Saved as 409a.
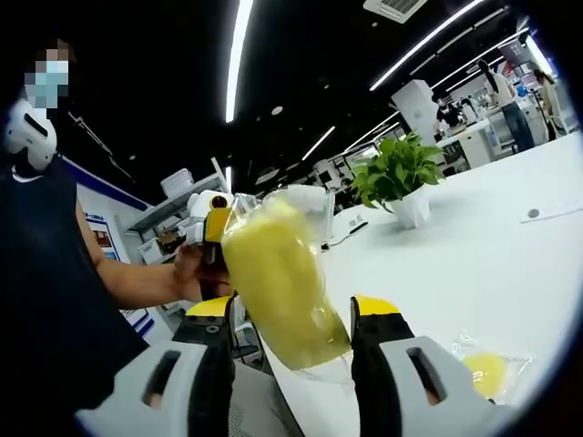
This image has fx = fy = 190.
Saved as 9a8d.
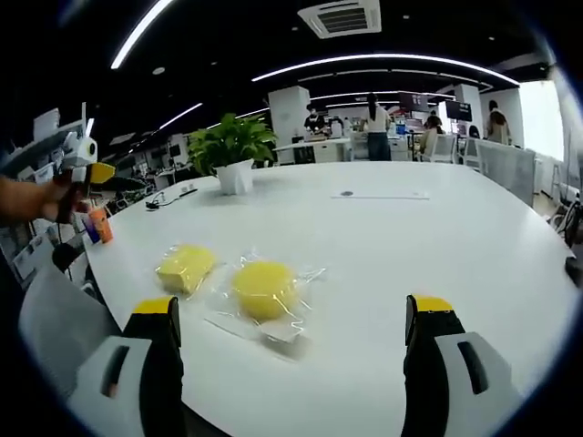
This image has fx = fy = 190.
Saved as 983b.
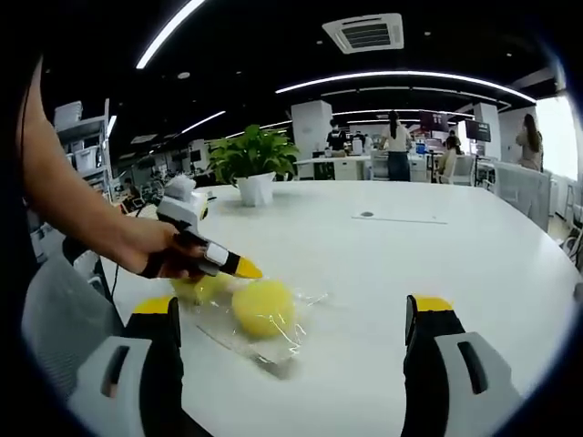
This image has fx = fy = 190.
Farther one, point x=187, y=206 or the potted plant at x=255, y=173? the potted plant at x=255, y=173
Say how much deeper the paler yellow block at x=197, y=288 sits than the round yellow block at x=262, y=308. 0.05 m
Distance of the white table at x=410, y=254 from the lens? 0.32 m
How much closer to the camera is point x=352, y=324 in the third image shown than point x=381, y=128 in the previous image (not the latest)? 2.10 m
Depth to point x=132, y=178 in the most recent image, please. 4.13 m
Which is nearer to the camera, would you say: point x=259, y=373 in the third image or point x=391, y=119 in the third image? point x=259, y=373 in the third image
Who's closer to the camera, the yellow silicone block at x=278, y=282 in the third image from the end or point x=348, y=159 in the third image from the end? the yellow silicone block at x=278, y=282 in the third image from the end
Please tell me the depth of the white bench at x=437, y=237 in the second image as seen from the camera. 0.29 m
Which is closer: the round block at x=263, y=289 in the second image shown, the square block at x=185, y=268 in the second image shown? the round block
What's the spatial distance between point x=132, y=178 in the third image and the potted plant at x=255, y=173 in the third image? 5.78 m
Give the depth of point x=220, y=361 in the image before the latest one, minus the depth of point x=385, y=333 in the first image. 0.09 m
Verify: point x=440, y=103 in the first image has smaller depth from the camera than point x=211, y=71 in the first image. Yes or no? no
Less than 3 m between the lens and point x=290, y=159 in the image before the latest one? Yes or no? no
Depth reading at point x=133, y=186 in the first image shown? 2.62 m
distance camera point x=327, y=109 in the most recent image 5.17 m
